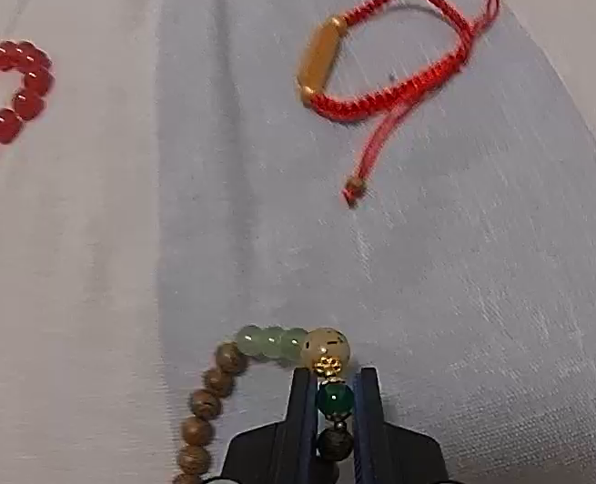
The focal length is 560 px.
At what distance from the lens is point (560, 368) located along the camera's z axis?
13.8cm

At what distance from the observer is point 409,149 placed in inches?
6.95

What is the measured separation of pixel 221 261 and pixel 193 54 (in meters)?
0.10

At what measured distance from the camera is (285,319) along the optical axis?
0.520ft

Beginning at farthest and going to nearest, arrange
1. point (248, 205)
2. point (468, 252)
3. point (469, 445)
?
point (248, 205) → point (468, 252) → point (469, 445)

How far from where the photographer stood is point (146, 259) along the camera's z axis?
0.577 ft

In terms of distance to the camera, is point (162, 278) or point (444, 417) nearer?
point (444, 417)

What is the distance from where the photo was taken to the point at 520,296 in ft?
0.49

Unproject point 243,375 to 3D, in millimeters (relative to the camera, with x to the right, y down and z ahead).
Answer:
(-16, 37, 154)

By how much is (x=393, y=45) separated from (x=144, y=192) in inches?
4.12

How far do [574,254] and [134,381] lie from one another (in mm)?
136

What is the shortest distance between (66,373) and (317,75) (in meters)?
0.13

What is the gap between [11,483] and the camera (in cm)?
15.0

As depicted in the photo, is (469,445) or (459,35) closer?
(469,445)

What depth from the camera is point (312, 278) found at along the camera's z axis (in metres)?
0.16

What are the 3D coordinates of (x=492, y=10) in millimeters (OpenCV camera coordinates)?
(76, -92, 200)

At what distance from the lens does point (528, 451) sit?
130 mm

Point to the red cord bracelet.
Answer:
(399,57)
